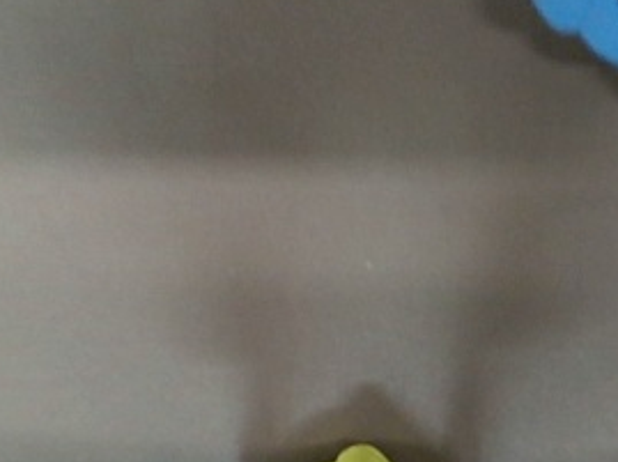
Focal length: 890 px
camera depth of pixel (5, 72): 0.13 m
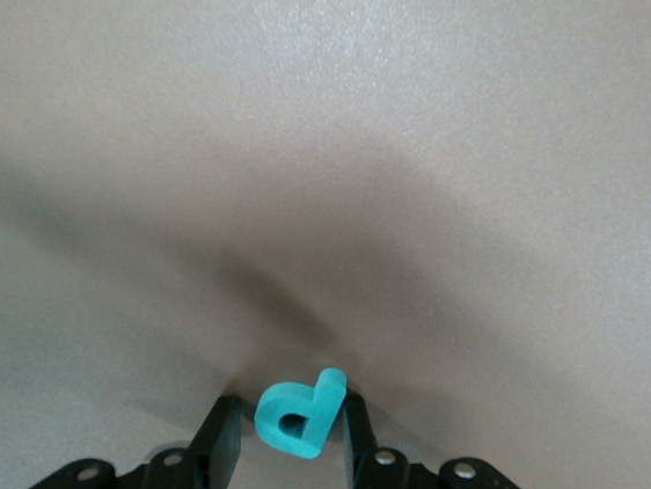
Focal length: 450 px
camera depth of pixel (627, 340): 0.15 m
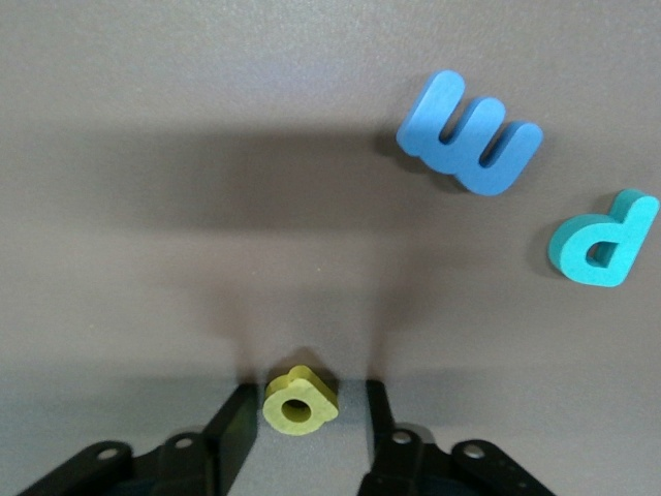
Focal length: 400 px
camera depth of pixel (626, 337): 0.15 m
